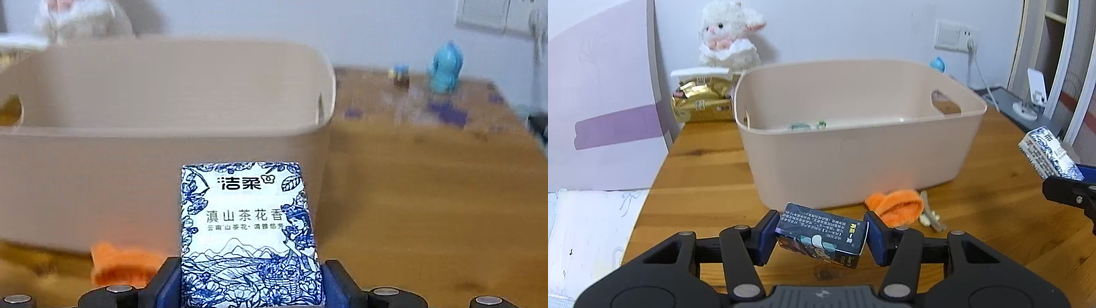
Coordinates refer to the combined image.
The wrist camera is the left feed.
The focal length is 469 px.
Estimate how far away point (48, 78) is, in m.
0.462
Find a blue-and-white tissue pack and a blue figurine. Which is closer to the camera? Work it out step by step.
Blue-and-white tissue pack: pixel (250, 241), depth ≈ 14.3 cm
Blue figurine: pixel (446, 67), depth ≈ 63.9 cm
Compare the depths: 14.3 < 63.9
Closer: blue-and-white tissue pack
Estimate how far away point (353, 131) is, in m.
0.548
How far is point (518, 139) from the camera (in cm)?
53.5
